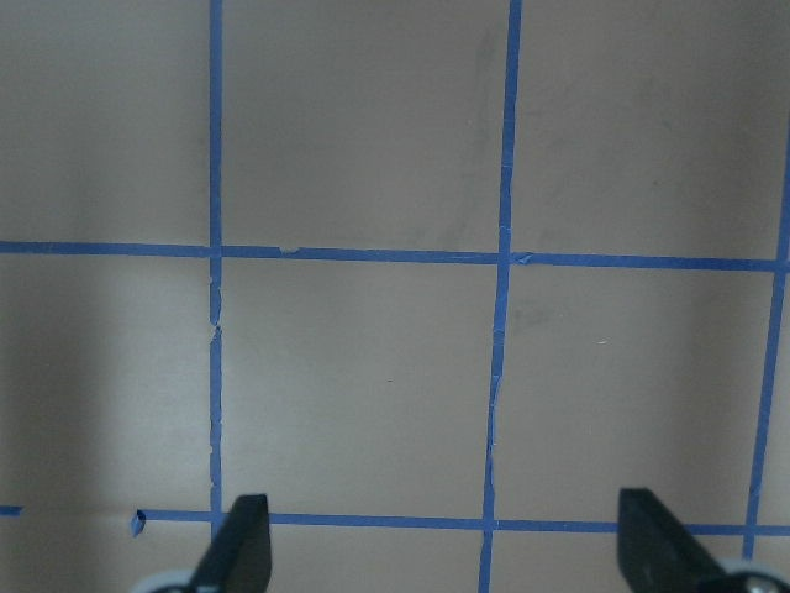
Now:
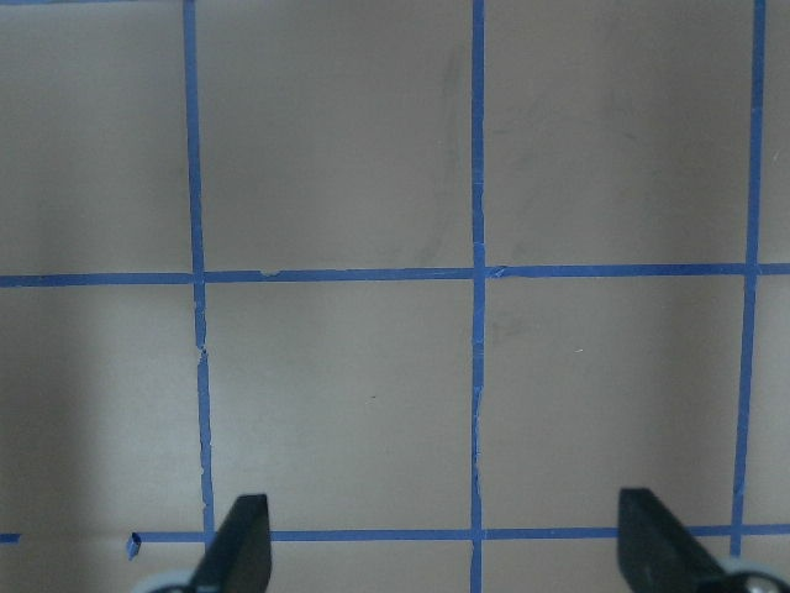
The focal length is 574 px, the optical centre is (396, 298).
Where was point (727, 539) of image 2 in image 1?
[740, 539]
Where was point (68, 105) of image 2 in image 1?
[86, 66]
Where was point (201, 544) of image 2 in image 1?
[208, 524]
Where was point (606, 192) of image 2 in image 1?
[638, 181]
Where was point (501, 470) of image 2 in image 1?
[516, 460]
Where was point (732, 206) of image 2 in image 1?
[766, 201]
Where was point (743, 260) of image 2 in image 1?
[774, 257]
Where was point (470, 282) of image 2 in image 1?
[494, 267]
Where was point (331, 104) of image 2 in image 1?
[360, 77]
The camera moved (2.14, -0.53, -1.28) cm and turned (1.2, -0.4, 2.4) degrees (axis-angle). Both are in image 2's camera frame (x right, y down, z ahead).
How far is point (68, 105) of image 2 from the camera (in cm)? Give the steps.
In image 1: (86, 66)
Lens distortion: small
Without the rotation = (86, 66) rotated by (-1.2, 0.4, -2.4) degrees = (85, 94)
Disparity in x = 85 - 68 = 17 px
Pixels from centre = 85 - 396 = -311 px
Depth = (focal length × move right - pixels from centre × move ahead) / disparity = (574 × 2.14 - (-311) × (-1.28)) / 17 = (1228.36 - 398.08) / 17 = 830.28 / 17 = 48.8 cm
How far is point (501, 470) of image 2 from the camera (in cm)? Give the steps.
In image 1: (516, 460)
Lens distortion: small
Without the rotation = (516, 460) rotated by (-1.2, 0.4, -2.4) degrees = (528, 468)
Disparity in x = 528 - 501 = 27 px
Pixels from centre = 528 - 396 = 132 px
Depth = (focal length × move right - pixels from centre × move ahead) / disparity = (574 × 2.14 - 132 × (-1.28)) / 27 = (1228.36 - (-168.96)) / 27 = 1397.32 / 27 = 51.8 cm
